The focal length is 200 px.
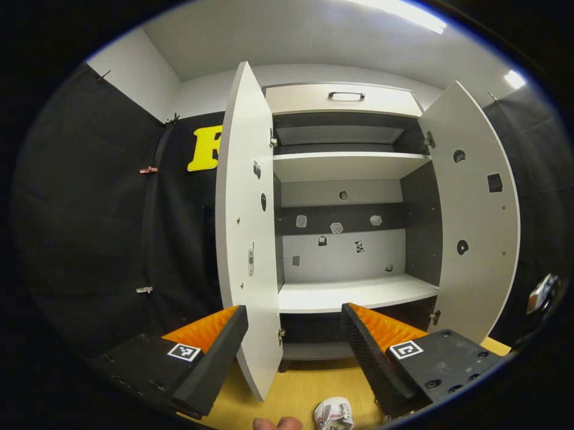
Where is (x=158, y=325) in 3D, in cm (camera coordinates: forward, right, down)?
(71.3, -73.0, 69.5)

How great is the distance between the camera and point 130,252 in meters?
0.694

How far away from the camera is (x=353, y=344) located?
0.096 metres

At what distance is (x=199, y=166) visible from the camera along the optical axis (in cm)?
93.5

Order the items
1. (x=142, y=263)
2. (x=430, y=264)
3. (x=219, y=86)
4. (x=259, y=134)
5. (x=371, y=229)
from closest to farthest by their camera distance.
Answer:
(x=259, y=134), (x=430, y=264), (x=371, y=229), (x=142, y=263), (x=219, y=86)

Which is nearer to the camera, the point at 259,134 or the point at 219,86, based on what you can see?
the point at 259,134

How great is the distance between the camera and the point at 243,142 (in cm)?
26.7

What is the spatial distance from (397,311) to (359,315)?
24.63 inches

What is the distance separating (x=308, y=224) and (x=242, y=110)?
1.728ft

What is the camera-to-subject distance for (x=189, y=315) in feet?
2.653

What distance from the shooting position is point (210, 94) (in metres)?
1.040

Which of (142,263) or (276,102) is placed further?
(142,263)

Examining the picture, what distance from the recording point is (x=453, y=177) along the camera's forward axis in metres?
0.329

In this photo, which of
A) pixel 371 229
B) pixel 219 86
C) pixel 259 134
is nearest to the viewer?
pixel 259 134

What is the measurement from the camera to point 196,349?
67mm

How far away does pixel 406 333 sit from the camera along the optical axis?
7.4cm

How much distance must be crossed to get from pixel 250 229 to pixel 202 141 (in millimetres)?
951

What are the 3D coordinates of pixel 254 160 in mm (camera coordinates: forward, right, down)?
(318, -57, -107)

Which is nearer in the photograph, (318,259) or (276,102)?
(276,102)

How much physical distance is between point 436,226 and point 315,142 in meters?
0.565

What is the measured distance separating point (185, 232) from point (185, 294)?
382 millimetres

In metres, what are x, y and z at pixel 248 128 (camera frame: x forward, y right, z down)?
(0.288, -0.066, -0.165)

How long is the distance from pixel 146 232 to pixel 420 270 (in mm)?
1245
